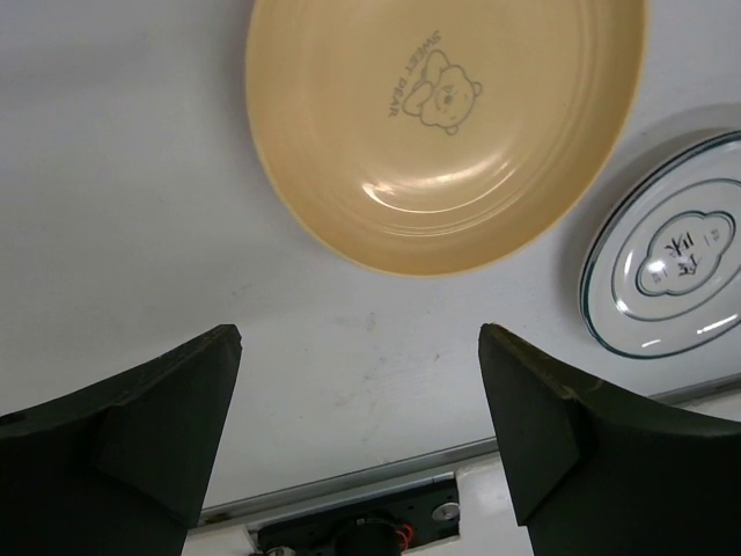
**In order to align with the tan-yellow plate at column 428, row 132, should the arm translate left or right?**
Right.

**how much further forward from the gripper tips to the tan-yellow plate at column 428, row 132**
~13.3 centimetres.

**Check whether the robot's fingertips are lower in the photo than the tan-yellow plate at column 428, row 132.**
Yes.

